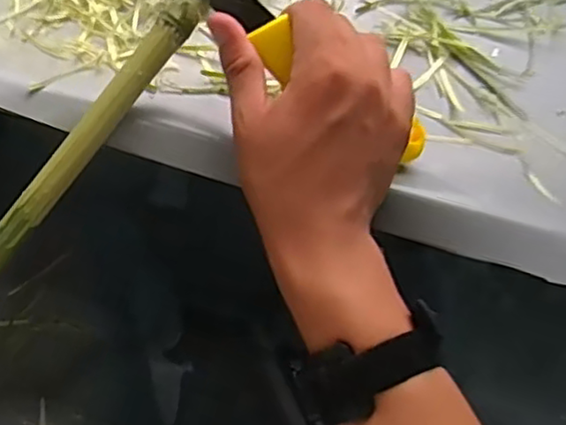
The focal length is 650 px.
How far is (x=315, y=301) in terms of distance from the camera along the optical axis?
1.087ft

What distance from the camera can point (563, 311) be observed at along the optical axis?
4.649 feet

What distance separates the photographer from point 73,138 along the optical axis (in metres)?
0.355

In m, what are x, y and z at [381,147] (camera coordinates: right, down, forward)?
(0.047, -0.033, 0.360)

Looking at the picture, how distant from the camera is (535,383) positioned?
1396 mm

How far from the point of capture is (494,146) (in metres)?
0.441

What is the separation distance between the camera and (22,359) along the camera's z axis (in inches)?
20.91

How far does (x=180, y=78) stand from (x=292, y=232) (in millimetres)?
138

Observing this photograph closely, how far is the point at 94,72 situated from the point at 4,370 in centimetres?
29.1

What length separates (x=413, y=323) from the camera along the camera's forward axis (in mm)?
344

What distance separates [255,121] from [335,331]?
0.116m

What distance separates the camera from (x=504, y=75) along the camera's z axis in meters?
0.484

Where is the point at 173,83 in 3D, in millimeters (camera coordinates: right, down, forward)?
(-71, -81, 407)

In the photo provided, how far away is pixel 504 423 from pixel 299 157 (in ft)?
3.865

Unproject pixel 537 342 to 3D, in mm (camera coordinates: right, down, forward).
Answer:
(478, 258, 1415)

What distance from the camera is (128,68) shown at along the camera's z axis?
0.362 meters

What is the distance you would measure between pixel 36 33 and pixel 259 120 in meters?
0.173
